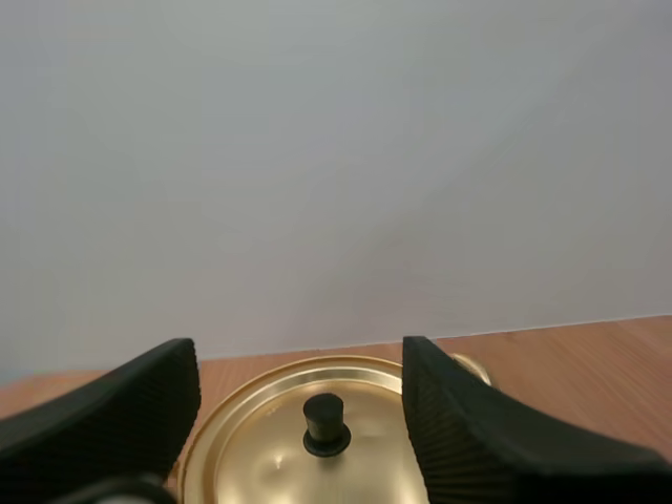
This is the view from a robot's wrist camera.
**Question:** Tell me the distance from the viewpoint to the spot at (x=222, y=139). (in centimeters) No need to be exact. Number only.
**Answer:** 37

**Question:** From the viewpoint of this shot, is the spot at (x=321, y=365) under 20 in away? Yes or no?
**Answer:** yes

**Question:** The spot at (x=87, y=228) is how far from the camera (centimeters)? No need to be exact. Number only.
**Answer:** 39

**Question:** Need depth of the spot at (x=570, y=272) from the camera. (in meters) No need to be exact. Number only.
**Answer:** 0.44

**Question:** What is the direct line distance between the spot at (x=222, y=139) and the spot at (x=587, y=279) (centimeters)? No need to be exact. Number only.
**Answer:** 40

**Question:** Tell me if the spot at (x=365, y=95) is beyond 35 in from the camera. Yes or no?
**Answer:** no

